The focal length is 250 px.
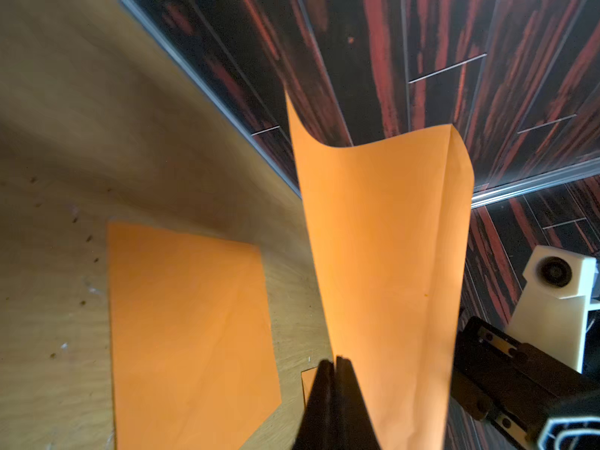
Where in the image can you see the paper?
[382, 253]

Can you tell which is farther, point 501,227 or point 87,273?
point 501,227

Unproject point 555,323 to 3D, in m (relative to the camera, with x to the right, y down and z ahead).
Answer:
(0.184, 0.066, 0.159)

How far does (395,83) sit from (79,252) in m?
0.412

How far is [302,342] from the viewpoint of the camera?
1.366 ft

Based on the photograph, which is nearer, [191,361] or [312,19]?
[191,361]

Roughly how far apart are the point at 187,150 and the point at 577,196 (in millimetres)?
989

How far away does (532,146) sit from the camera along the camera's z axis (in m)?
0.546

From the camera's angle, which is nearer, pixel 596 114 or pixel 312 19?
pixel 312 19

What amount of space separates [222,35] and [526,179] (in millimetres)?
863

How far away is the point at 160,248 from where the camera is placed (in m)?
0.224

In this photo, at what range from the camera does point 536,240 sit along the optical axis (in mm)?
647

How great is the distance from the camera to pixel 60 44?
7.77 inches

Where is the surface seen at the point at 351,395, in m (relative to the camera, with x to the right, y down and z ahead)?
(0.016, 0.047, 0.073)

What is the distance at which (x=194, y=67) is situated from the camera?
0.340 m

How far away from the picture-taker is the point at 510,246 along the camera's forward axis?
26.34 inches

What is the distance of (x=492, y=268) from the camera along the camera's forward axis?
26.35 inches

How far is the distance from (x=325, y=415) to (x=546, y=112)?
67.5 cm
